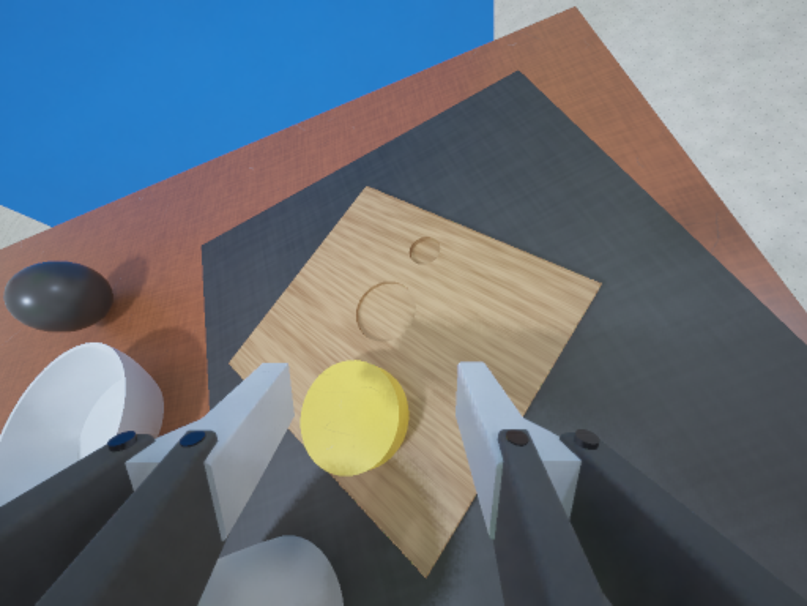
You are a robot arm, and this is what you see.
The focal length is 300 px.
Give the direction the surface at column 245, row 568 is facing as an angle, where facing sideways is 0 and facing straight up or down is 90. Approx. 3 degrees
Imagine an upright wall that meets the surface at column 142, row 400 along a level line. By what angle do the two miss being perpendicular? Approx. 66 degrees
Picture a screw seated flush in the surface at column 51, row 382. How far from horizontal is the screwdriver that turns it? Approx. 17 degrees
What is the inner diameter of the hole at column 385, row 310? Approx. 1.4 inches
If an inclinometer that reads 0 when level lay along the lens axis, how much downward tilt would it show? Approx. 63 degrees
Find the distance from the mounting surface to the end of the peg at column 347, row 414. Approx. 0.6 inches
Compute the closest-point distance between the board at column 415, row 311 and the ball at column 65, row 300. Approx. 5.6 inches
